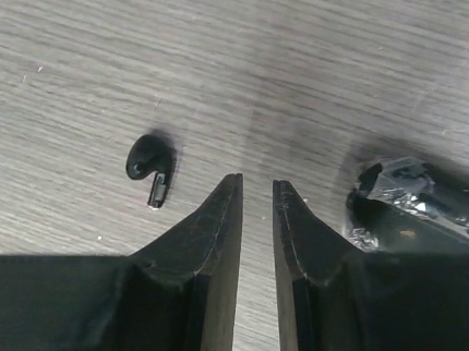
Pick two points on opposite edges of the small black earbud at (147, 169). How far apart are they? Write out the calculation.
Actual span ≈ 1.8 cm
Endpoints: (127, 164), (171, 175)
Apparent span = √((171 - 127)² + (175 - 164)²) = 45 px
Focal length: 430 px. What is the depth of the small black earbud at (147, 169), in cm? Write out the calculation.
Depth = focal length × actual span / apparent span = 430 × 1.8 / 45 = 17.2 cm
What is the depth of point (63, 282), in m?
0.03
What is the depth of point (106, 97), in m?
0.17
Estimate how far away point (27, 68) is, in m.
0.17
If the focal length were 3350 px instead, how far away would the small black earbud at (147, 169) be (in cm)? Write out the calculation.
Depth = focal length × actual span / apparent span = 3350 × 1.8 / 45 = 134.0 cm
